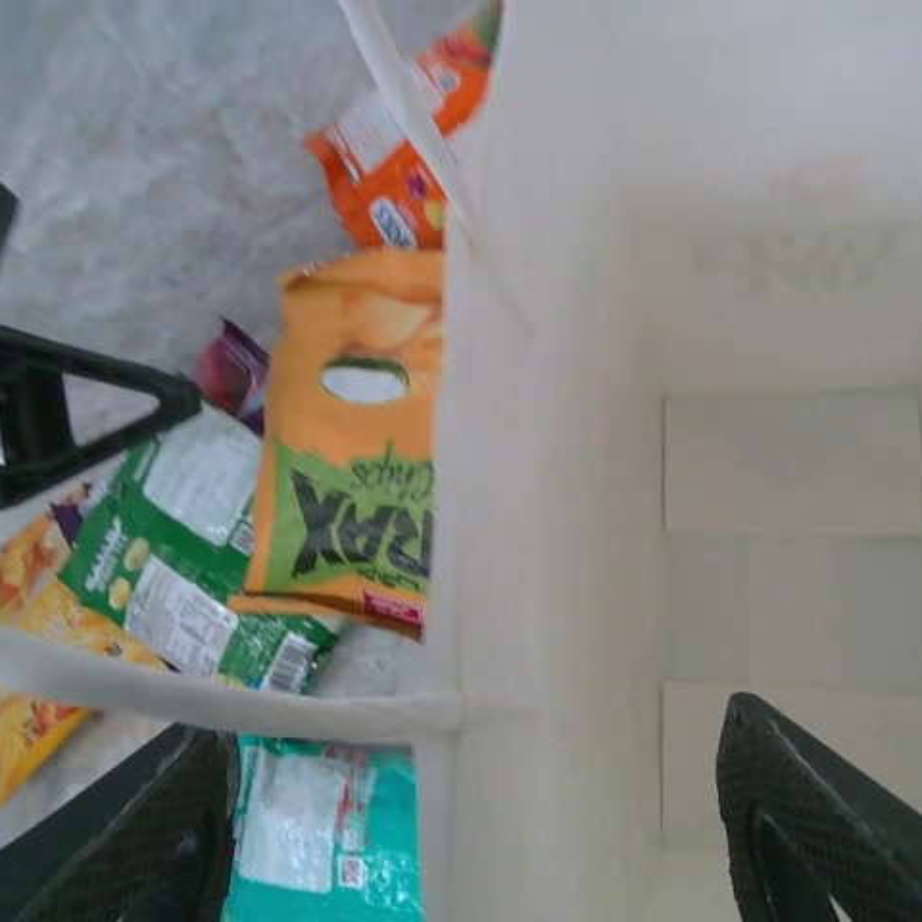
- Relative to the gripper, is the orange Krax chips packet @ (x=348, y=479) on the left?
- Yes
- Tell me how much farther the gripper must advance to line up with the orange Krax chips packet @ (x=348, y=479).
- About 225 mm
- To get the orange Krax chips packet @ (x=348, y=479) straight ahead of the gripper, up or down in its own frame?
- Down
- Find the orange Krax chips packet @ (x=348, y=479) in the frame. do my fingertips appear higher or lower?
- Lower
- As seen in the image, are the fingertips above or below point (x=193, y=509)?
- Below
